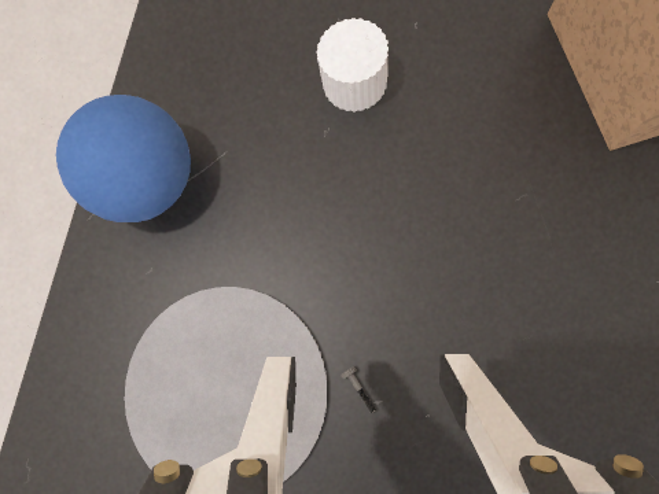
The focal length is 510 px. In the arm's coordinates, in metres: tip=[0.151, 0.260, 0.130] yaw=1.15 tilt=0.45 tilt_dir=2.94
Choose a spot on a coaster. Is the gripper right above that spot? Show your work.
Coaster: at (217, 376)
Spot straight below the gripper: (370, 362)
Offset right in the image ~ -0.070 m
Offset up in the image ~ -0.005 m
Image right, in the arm's axes = (cos(yaw), sin(yaw)) = (cos(1.15), sin(1.15)) = (0.408, 0.913)
Image up, in the arm's axes = (-sin(yaw), cos(yaw)) = (-0.913, 0.408)
Move = offset right * image right + offset up * image up = -0.070 * (0.408, 0.913) + (-0.005) * (-0.913, 0.408) = (-0.024, -0.066) m
New position = tip + move = (0.151, 0.260) + (-0.024, -0.066) = (0.127, 0.194) m
Distance to move = sqrt((-0.024)**2 + (-0.066)**2) = 0.070 m
Lined up (within 0.02 m)? 0.070 >= 0.02, so no
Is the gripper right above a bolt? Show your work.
Bolt: at (359, 387)
Spot straight below the gripper: (370, 362)
Offset right in the image ~ -0.006 m
Offset up in the image ~ -0.010 m
Image right, in the arm's axes = (cos(yaw), sin(yaw)) = (cos(1.15), sin(1.15)) = (0.408, 0.913)
Image up, in the arm's axes = (-sin(yaw), cos(yaw)) = (-0.913, 0.408)
Move = offset right * image right + offset up * image up = -0.006 * (0.408, 0.913) + (-0.010) * (-0.913, 0.408) = (0.007, -0.010) m
New position = tip + move = (0.151, 0.260) + (0.007, -0.010) = (0.158, 0.250) m
Distance to move = sqrt(0.007**2 + (-0.010)**2) = 0.012 m
Lined up (within 0.02 m)? 0.012 < 0.02, so yes
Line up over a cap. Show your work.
Cap: at (353, 63)
Spot straight below the gripper: (370, 362)
Offset right in the image ~ -0.002 m
Offset up in the image ~ 0.130 m
Image right, in the arm's axes = (cos(yaw), sin(yaw)) = (cos(1.15), sin(1.15)) = (0.408, 0.913)
Image up, in the arm's axes = (-sin(yaw), cos(yaw)) = (-0.913, 0.408)
Move = offset right * image right + offset up * image up = -0.002 * (0.408, 0.913) + 0.130 * (-0.913, 0.408) = (-0.120, 0.051) m
New position = tip + move = (0.151, 0.260) + (-0.120, 0.051) = (0.031, 0.311) m
Distance to move = sqrt((-0.120)**2 + 0.051**2) = 0.130 m
Lined up already (within 0.02 m)? 0.130 >= 0.02, so no
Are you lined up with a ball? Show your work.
Ball: at (122, 158)
Spot straight below the gripper: (370, 362)
Offset right in the image ~ -0.095 m
Offset up in the image ~ 0.082 m
Image right, in the arm's axes = (cos(yaw), sin(yaw)) = (cos(1.15), sin(1.15)) = (0.408, 0.913)
Image up, in the arm's axes = (-sin(yaw), cos(yaw)) = (-0.913, 0.408)
Move = offset right * image right + offset up * image up = -0.095 * (0.408, 0.913) + 0.082 * (-0.913, 0.408) = (-0.114, -0.053) m
New position = tip + move = (0.151, 0.260) + (-0.114, -0.053) = (0.037, 0.207) m
Distance to move = sqrt((-0.114)**2 + (-0.053)**2) = 0.126 m
Lined up (within 0.02 m)? 0.126 >= 0.02, so no
